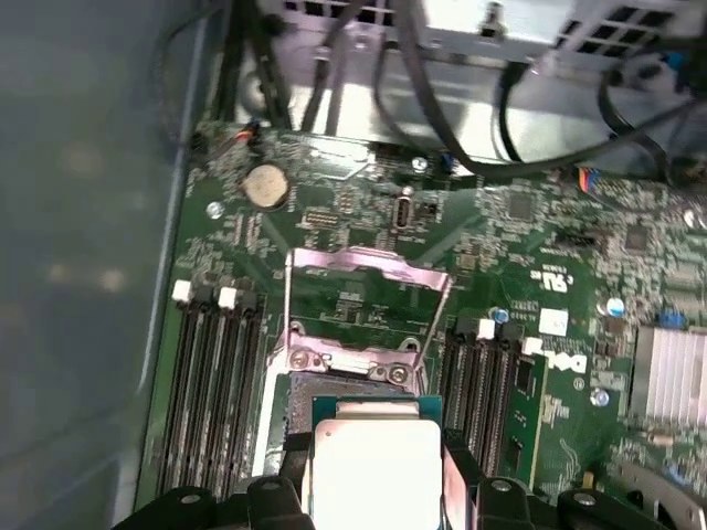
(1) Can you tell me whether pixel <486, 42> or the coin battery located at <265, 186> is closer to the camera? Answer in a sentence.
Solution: Depth-wise, of pixel <486, 42> and the coin battery located at <265, 186>, the nearer is pixel <486, 42>.
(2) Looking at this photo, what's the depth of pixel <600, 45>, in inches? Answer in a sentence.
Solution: The z-distance from the camera to pixel <600, 45> is 8.4 inches.
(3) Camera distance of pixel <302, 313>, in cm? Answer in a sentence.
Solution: Measured from the camera, pixel <302, 313> is 20.9 centimeters away.
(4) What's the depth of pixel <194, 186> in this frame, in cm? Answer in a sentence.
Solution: Pixel <194, 186> is at a depth of 21.2 centimeters.
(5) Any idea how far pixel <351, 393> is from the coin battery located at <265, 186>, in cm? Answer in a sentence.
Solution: Pixel <351, 393> and the coin battery located at <265, 186> sit about 10.4 centimeters from each other.
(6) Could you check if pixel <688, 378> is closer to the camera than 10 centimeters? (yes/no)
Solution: no
